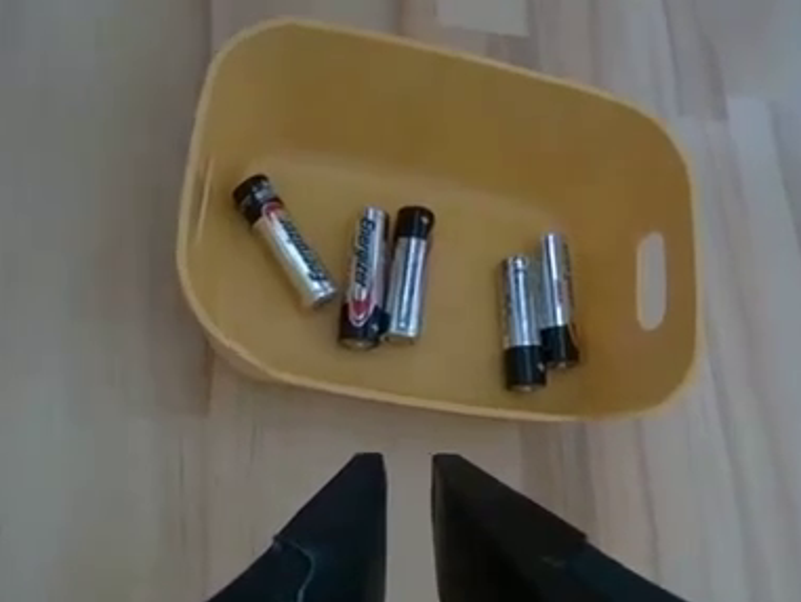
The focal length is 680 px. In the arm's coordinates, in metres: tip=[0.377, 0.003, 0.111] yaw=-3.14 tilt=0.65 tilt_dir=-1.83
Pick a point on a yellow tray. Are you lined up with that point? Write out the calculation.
Yellow tray: at (383, 121)
Where the gripper would land if it went straight down: (297, 517)
Error right in the image ≈ 0.023 m
Error up in the image ≈ 0.132 m
Image right, in the arm's axes = (cos(yaw), sin(yaw)) = (cos(-3.14), sin(-3.14)) = (-1.000, -0.002)
Image up, in the arm's axes = (-sin(yaw), cos(yaw)) = (0.002, -1.000)
Move = error right × image right + error up × image up = 0.023 × (-1.000, -0.002) + 0.132 × (0.002, -1.000) = (-0.023, -0.132) m
Goal = tip + move = (0.377, 0.003) + (-0.023, -0.132) = (0.354, -0.129) m
Distance to move = √((-0.023)² + (-0.132)²) = 0.134 m
Lined up (within 0.02 m)? 0.134 ≥ 0.02, so no
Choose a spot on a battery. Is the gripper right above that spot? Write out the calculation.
Battery: at (261, 207)
Where the gripper would land if it went straight down: (297, 517)
Error right in the image ≈ -0.016 m
Error up in the image ≈ 0.102 m
Image right, in the arm's axes = (cos(yaw), sin(yaw)) = (cos(-3.14), sin(-3.14)) = (-1.000, -0.002)
Image up, in the arm's axes = (-sin(yaw), cos(yaw)) = (0.002, -1.000)
Move = error right × image right + error up × image up = -0.016 × (-1.000, -0.002) + 0.102 × (0.002, -1.000) = (0.016, -0.102) m
Goal = tip + move = (0.377, 0.003) + (0.016, -0.102) = (0.393, -0.099) m
Distance to move = √(0.016² + (-0.102)²) = 0.103 m
Lined up (within 0.02 m)? 0.103 ≥ 0.02, so no
